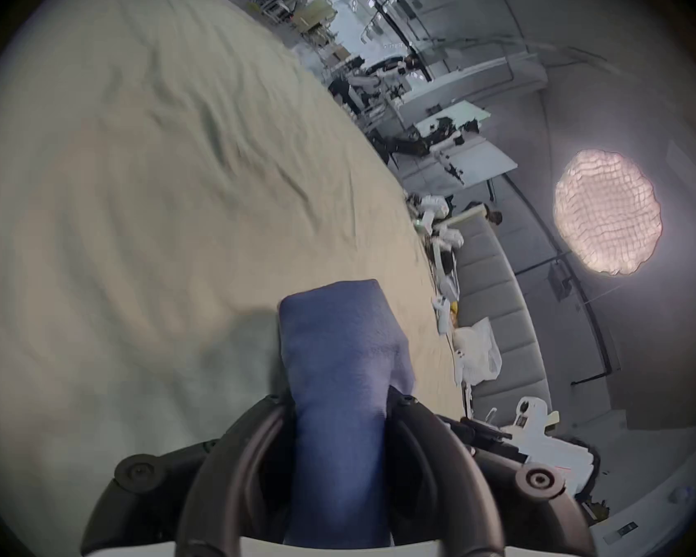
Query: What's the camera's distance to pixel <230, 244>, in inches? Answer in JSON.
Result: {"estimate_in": 6.3}
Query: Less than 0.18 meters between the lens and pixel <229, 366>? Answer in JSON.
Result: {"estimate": true}
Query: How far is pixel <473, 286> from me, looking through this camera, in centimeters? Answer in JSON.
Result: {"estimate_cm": 104.1}
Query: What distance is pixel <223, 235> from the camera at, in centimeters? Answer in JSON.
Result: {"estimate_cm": 15.7}
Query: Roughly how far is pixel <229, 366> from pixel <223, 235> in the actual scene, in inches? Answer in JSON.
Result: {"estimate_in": 3.7}
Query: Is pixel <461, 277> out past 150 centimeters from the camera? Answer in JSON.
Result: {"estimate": false}
